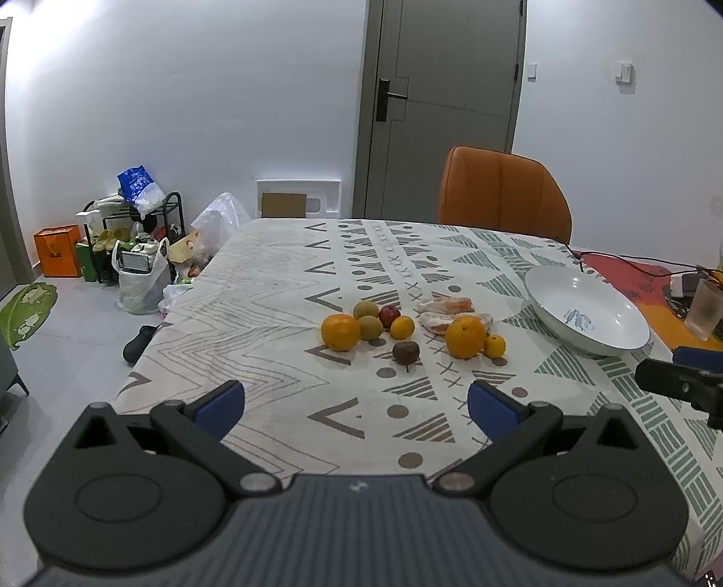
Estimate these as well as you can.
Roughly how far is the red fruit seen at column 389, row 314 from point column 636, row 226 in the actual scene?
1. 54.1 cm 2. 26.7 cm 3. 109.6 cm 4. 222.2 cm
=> 3.
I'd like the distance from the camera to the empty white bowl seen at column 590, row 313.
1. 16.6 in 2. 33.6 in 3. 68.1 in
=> 1.
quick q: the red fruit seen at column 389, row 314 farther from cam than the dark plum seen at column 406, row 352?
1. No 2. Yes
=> 2.
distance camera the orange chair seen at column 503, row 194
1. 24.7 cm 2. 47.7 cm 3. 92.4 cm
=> 3.
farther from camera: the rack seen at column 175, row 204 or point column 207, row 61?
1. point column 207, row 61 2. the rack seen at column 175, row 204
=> 2.
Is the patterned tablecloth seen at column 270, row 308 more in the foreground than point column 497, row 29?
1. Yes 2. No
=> 1.
